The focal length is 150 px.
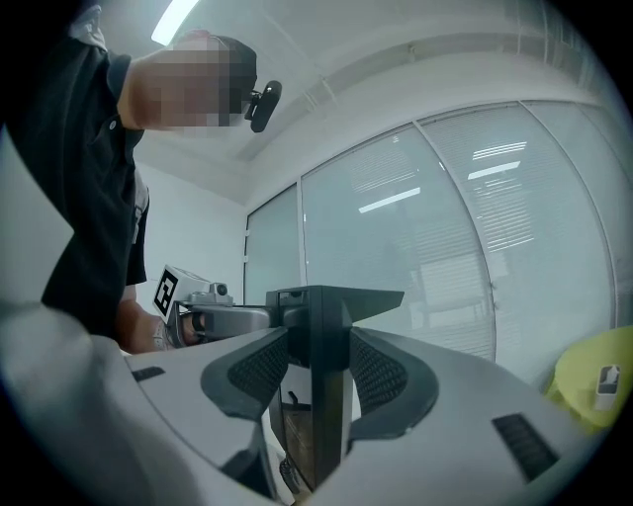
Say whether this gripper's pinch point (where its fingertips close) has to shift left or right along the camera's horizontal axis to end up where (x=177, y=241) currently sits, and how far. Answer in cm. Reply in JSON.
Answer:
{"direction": "left", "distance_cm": 135.2}

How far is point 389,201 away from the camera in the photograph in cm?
84.6

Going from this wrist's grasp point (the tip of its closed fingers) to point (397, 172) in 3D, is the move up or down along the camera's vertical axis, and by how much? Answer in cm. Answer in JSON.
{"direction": "up", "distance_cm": 57.2}

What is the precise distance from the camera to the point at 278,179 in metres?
1.579

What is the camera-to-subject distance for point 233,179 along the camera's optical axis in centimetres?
188.7

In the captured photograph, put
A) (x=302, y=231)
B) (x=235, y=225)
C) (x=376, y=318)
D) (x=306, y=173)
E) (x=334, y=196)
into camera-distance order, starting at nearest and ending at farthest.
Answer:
(x=376, y=318) < (x=334, y=196) < (x=302, y=231) < (x=306, y=173) < (x=235, y=225)

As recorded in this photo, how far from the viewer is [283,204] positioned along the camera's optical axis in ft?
4.769

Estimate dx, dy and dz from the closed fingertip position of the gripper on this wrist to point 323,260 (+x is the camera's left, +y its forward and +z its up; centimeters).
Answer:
(-5.6, 93.2, -0.4)

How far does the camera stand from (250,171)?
6.981 ft

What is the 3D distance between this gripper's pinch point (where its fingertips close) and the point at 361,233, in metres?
0.878

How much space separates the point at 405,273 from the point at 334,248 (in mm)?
468

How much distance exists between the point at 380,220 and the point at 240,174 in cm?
217.5

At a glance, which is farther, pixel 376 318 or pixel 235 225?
pixel 235 225

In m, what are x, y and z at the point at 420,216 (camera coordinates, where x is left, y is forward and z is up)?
(-0.575, 0.721, 0.196)

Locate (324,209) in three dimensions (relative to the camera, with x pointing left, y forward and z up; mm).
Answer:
(-62, 1126, 334)

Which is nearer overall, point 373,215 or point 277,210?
point 373,215

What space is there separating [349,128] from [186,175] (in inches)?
74.50

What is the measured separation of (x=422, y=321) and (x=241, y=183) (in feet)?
8.349

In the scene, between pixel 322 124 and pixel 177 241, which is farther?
pixel 322 124

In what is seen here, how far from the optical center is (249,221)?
5.938 ft

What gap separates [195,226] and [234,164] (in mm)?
1250

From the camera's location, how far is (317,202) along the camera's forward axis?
1.182 metres

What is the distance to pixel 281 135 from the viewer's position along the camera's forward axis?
1.841m

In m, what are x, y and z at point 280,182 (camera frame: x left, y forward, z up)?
(0.402, 1.537, 0.771)

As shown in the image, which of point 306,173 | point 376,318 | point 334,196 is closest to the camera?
point 376,318

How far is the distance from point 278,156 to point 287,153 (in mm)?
184

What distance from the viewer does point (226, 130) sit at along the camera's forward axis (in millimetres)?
1577
